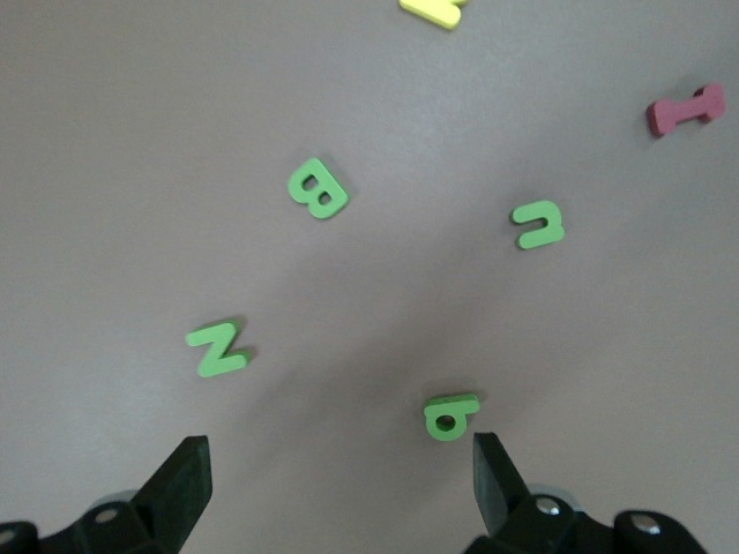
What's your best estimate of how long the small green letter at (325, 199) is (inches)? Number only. 1.3
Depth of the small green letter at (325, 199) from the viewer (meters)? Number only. 0.252
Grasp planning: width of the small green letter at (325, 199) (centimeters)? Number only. 2.2
